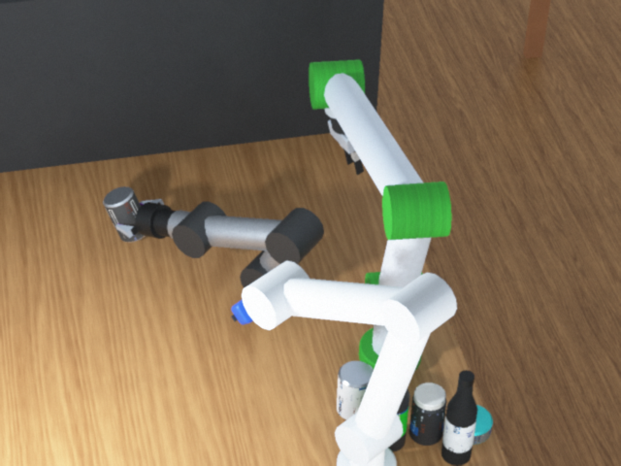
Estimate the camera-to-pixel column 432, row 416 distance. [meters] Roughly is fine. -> 3.0 metres.
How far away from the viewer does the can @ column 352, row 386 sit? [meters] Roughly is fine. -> 3.0 metres.
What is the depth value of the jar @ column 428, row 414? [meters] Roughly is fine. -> 3.0 metres.
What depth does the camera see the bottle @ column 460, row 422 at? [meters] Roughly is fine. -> 2.9 metres.
